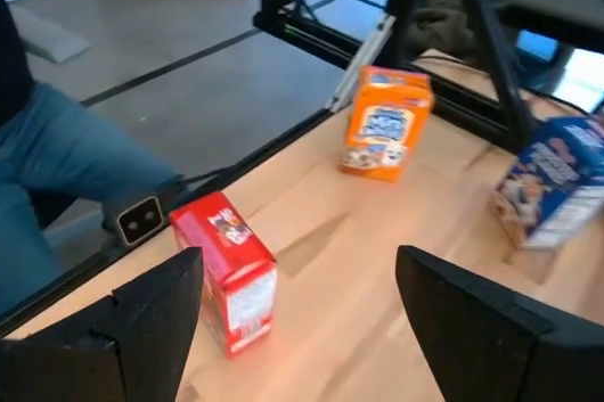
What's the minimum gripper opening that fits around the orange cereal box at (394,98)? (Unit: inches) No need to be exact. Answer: 3 in
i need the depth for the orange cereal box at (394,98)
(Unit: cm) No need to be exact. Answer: 37 cm
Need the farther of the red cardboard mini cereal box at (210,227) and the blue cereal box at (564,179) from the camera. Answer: The blue cereal box
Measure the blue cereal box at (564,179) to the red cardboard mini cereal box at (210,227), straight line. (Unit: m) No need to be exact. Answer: 0.32 m
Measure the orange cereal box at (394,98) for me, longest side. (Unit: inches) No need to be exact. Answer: 5 in
